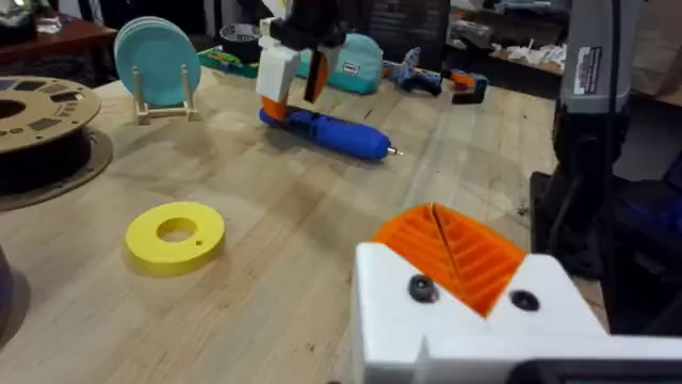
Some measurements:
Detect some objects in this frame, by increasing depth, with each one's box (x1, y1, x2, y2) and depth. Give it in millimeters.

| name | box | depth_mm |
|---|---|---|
| yellow ring | [126, 202, 225, 276] | 348 |
| cardboard filament spool | [0, 77, 112, 210] | 411 |
| light blue plate | [115, 22, 201, 107] | 575 |
| teal zipper pouch | [297, 33, 383, 94] | 753 |
| blue orange toy gun | [384, 47, 441, 97] | 801 |

